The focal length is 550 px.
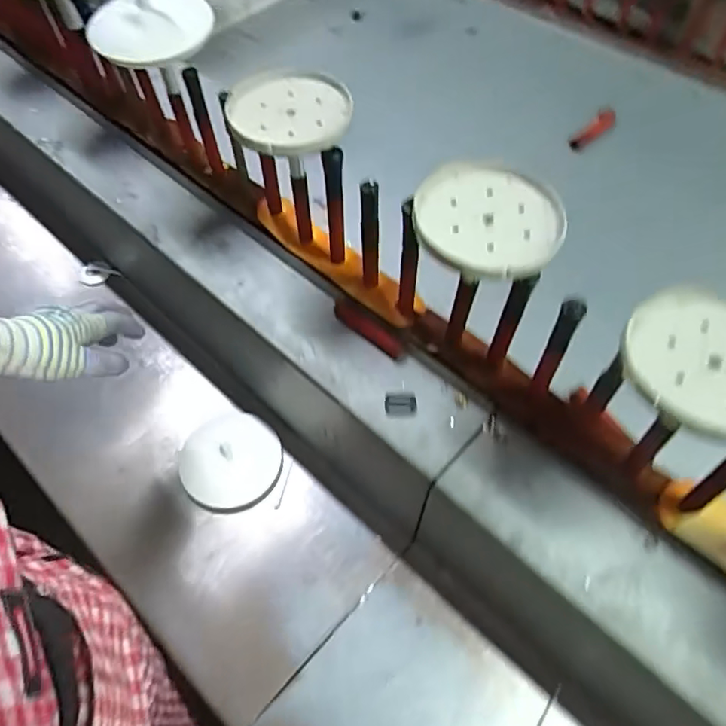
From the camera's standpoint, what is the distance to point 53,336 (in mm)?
482

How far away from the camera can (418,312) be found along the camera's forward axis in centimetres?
57.6

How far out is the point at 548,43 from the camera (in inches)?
33.75

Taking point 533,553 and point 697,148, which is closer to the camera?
point 533,553

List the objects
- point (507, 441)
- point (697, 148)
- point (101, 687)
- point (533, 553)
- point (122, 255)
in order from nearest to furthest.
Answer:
point (101, 687)
point (533, 553)
point (507, 441)
point (697, 148)
point (122, 255)

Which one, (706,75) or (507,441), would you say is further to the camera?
(706,75)

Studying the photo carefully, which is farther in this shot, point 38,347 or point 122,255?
point 122,255

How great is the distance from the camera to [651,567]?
455 mm

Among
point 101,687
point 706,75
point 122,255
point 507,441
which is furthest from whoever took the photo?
point 122,255

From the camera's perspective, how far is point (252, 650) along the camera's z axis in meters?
0.59

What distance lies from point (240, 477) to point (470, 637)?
31.9cm

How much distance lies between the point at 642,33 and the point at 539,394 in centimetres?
66.9

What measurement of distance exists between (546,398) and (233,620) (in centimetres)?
41.3

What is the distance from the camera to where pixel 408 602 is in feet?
2.00

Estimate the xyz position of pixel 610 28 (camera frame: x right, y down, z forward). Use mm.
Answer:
(386, -521, 855)

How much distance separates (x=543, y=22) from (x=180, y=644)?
1.02 m

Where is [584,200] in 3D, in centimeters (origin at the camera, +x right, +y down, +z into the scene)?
(31.2, -22.9, 77.2)

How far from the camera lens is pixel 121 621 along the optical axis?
1.593 feet

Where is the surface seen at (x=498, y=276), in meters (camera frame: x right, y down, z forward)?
(0.095, -0.060, 0.384)

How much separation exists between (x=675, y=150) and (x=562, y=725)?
67.4 cm

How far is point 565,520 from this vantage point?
0.47 m

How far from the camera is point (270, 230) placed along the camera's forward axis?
653 mm

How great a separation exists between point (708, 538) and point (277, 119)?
0.51 m
